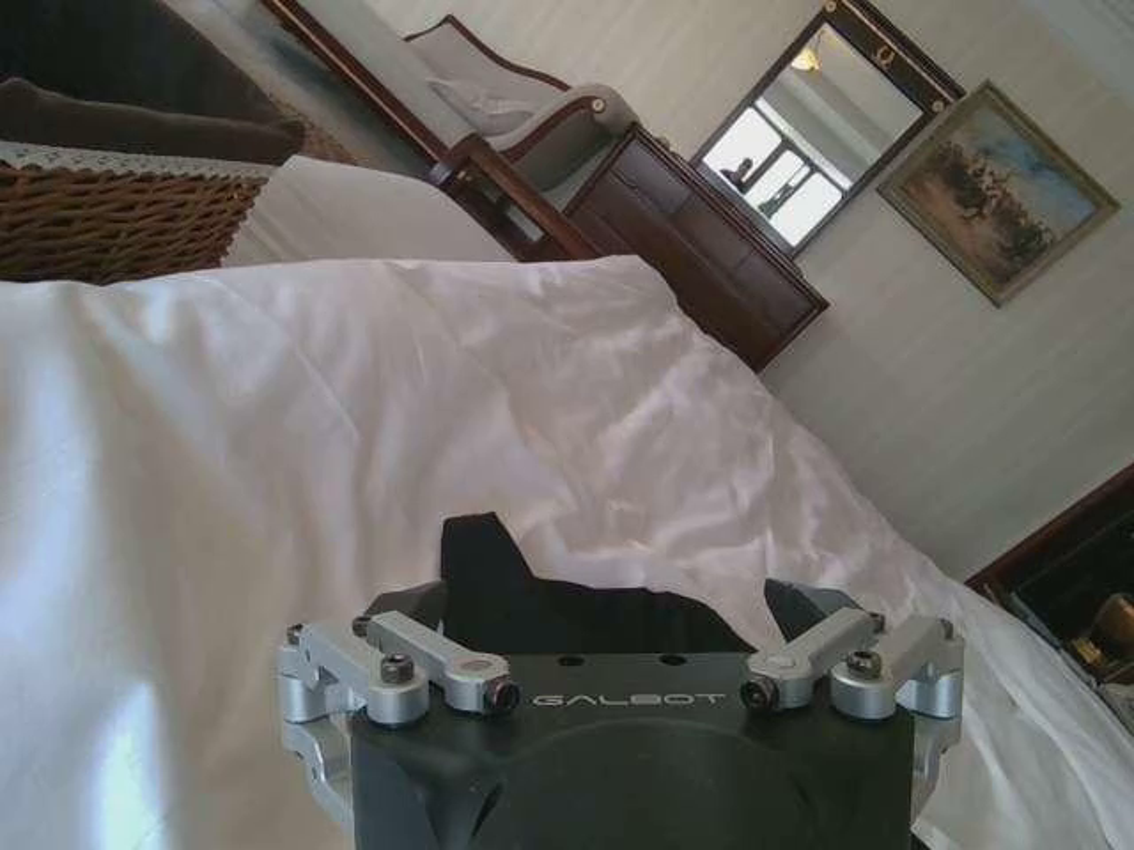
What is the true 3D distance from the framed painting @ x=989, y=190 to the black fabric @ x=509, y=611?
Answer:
approx 354.2 centimeters
